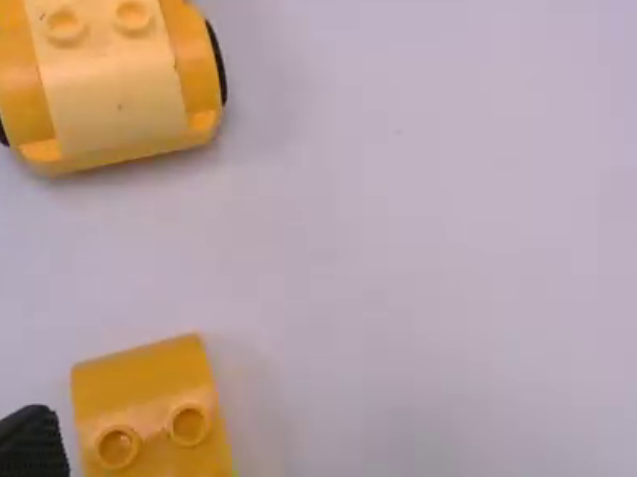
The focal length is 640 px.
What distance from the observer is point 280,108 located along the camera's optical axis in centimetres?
20.5

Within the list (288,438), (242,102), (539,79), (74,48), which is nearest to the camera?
(74,48)

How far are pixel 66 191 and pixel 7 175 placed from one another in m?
0.02

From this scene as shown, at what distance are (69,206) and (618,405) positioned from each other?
0.17 metres

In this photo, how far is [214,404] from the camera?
153mm

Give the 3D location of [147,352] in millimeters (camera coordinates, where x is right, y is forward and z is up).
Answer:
(-42, 164, -28)

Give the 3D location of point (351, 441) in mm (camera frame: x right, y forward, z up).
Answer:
(9, 178, -56)

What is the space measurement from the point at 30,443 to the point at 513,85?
7.59 inches

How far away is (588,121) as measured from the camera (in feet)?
0.75

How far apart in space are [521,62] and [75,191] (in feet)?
0.52

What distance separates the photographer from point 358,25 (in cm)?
22.0

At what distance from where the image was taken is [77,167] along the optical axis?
173mm

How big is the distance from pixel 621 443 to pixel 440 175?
10.0 centimetres

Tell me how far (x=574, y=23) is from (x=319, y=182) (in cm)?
12.7

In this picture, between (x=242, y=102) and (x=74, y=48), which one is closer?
(x=74, y=48)

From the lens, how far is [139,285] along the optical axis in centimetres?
18.0

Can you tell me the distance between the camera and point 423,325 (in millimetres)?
192

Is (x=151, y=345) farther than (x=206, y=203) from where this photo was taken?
No

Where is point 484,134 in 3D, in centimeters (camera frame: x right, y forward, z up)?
(5.7, 21.7, 3.6)

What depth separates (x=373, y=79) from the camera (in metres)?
0.21

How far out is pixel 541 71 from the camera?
0.23 metres

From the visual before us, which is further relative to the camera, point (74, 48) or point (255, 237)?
point (255, 237)

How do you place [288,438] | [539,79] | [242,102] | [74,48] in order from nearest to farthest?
[74,48] → [288,438] → [242,102] → [539,79]
